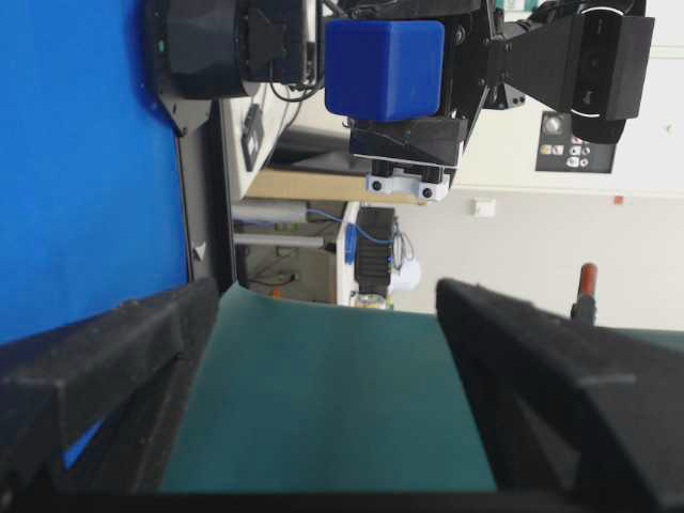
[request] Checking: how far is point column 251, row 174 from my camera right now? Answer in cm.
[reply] About 121.5 centimeters from the camera.
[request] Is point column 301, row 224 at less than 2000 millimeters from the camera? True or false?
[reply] false
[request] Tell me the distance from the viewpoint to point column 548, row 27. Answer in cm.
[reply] Around 38.2 centimeters.
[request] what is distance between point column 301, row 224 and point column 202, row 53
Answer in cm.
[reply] It's about 169.8 centimeters.
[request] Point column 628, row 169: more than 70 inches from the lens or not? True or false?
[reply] true
